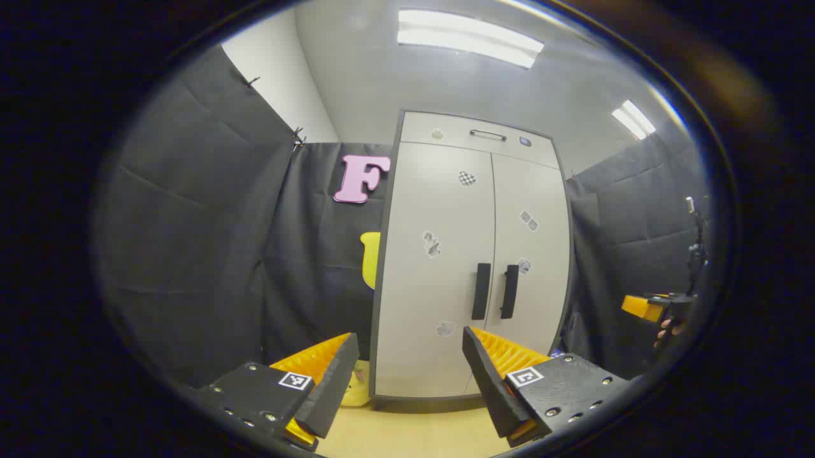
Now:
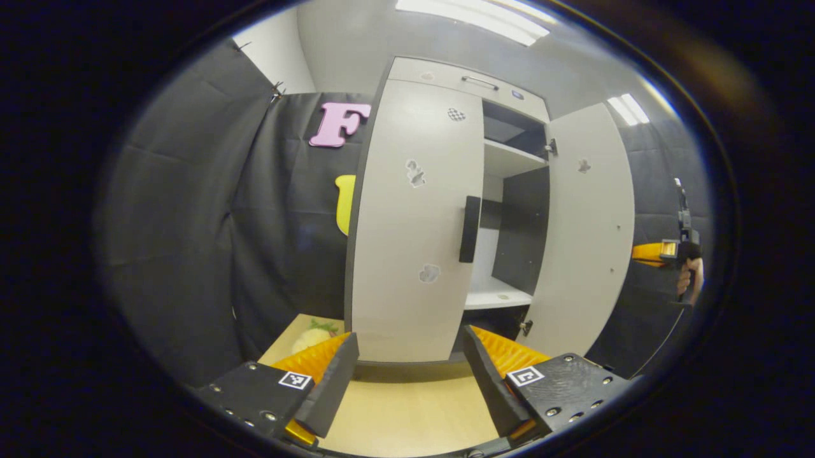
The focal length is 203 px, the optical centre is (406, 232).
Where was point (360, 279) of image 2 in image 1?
[384, 334]
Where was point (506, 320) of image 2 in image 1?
hidden
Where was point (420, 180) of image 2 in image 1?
[436, 250]
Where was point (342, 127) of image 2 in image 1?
[364, 182]
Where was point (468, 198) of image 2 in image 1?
[480, 265]
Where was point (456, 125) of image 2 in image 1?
[467, 190]
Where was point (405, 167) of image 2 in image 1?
[422, 239]
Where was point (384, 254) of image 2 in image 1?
[406, 314]
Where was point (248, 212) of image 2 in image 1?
[278, 262]
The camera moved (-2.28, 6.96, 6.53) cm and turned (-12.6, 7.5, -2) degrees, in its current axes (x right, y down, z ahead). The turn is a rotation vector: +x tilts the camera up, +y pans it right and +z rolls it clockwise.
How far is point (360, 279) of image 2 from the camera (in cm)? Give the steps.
In image 1: (384, 334)
Lens distortion: too large to triangulate
Depth by eye ~ 44.7 cm
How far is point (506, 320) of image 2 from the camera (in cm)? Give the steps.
In image 1: hidden, so can't triangulate
Depth by eye ~ 66.0 cm
